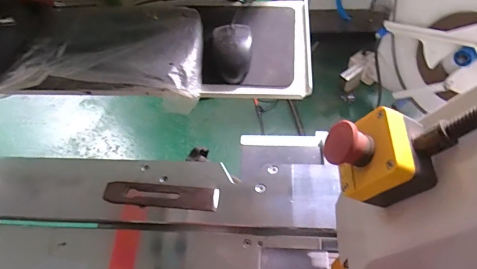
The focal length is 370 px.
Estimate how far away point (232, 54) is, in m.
0.54
